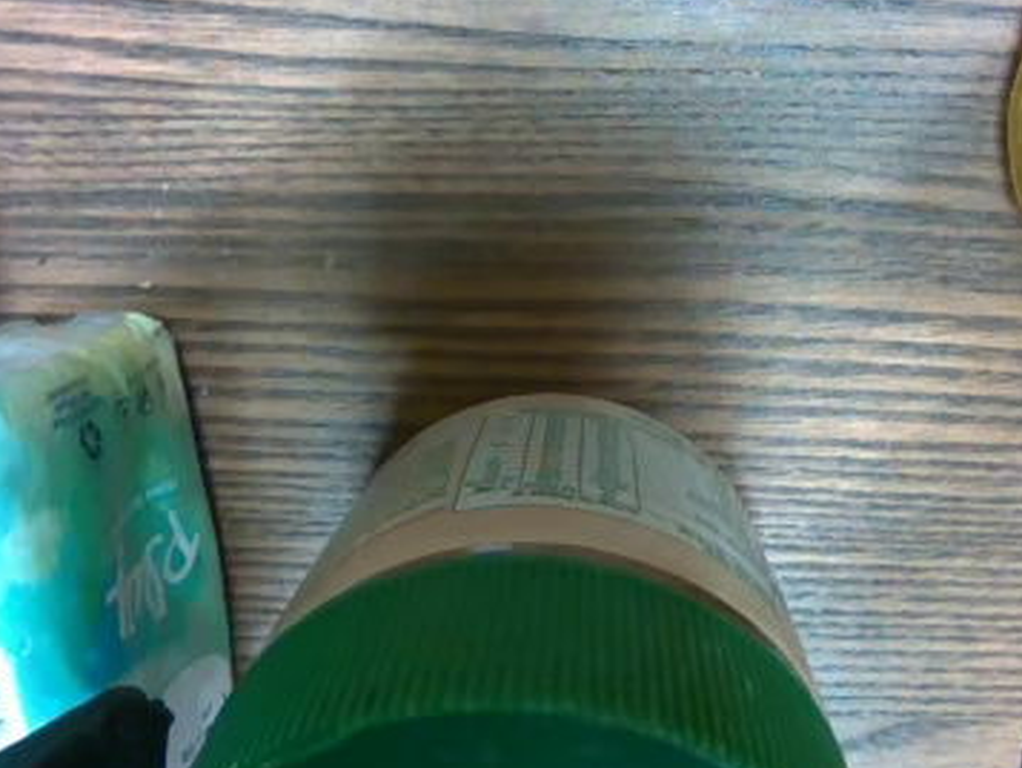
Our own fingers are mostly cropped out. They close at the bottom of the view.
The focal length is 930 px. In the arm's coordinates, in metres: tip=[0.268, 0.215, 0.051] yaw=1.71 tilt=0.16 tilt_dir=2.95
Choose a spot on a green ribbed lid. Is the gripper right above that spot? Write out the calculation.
Green ribbed lid: at (522, 746)
Spot straight below the gripper: (600, 515)
Error right in the picture ≈ -0.008 m
Error up in the picture ≈ 0.019 m (measured in the arm's xy plane; from this camera angle, the point appears below the landing spot)
Picture right, in the arm's axes = (cos(yaw), sin(yaw)) = (cos(1.71), sin(1.71)) = (-0.139, 0.990)
Picture up, in the arm's axes = (-sin(yaw), cos(yaw)) = (-0.990, -0.139)
Move = error right * picture right + error up * picture up = -0.008 * (-0.139, 0.990) + 0.019 * (-0.990, -0.139) = (-0.018, -0.011) m
New position = tip + move = (0.268, 0.215) + (-0.018, -0.011) = (0.250, 0.204) m
Distance to move = sqrt((-0.018)^2 + (-0.011)^2) = 0.021 m
Lined up (within 0.02 m)? 0.021 >= 0.02, so no
